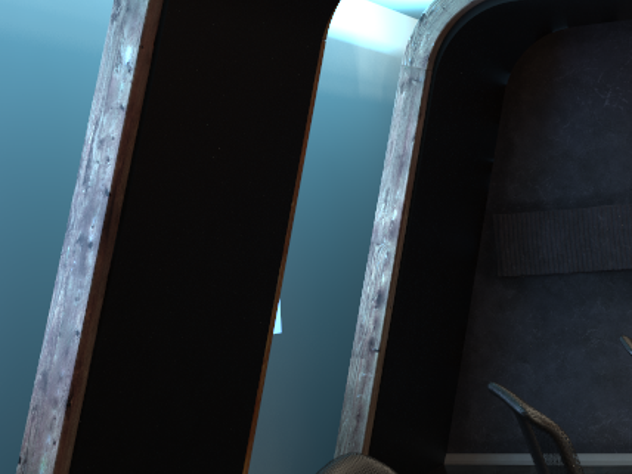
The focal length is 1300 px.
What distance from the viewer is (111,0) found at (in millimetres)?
7228

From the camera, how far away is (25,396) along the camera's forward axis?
6.50 metres

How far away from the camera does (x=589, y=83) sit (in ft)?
31.4

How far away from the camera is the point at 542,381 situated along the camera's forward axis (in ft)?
32.1

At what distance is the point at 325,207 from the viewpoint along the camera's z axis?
9669 millimetres

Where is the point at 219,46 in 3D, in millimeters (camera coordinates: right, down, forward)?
(-446, -854, 5930)

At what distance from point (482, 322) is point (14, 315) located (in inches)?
175

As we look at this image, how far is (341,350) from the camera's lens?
9.78m

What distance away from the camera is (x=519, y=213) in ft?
32.2

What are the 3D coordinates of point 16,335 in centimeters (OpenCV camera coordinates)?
(-141, 44, 644)

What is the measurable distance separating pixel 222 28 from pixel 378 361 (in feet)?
10.6

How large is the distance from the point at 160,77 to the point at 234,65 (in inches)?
24.4

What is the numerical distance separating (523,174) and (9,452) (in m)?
4.73

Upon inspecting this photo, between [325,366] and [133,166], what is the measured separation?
422 centimetres

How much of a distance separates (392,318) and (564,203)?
1.86 m

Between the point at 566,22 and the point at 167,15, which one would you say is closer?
the point at 167,15

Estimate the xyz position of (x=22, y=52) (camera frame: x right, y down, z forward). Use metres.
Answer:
(-1.47, -0.91, 6.50)

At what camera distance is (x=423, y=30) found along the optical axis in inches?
330

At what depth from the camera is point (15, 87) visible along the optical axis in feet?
21.1
